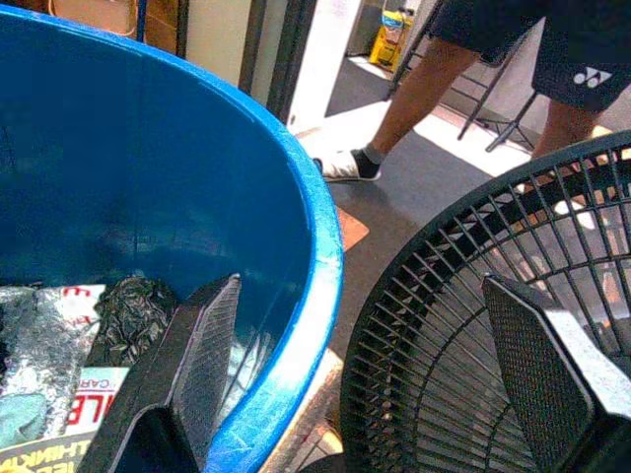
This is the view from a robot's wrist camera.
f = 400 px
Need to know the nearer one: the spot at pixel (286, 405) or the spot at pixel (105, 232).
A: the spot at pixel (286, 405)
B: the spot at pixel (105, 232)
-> A: the spot at pixel (286, 405)
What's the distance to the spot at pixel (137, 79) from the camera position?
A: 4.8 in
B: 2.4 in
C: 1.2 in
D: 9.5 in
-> D: 9.5 in
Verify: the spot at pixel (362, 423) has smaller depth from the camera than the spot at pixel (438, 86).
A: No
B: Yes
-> B: Yes
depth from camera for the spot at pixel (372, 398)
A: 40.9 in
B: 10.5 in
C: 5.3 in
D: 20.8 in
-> B: 10.5 in
